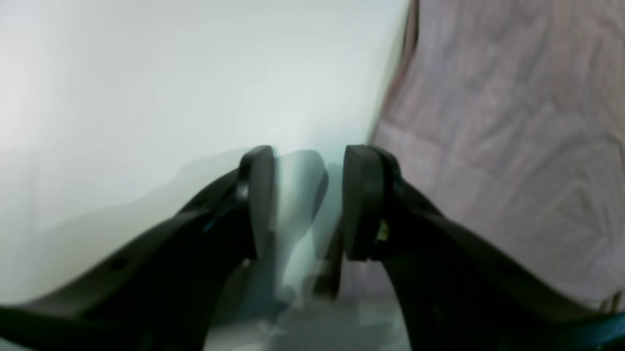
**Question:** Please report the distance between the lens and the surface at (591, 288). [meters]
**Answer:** About 0.226 meters

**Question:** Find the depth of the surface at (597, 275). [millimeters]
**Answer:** About 226 millimeters

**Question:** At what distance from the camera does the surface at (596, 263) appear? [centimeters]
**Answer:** About 22.2 centimeters

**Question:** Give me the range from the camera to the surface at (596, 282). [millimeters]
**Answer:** About 227 millimeters

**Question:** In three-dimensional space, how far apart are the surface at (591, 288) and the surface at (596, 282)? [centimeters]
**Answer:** About 0.8 centimeters

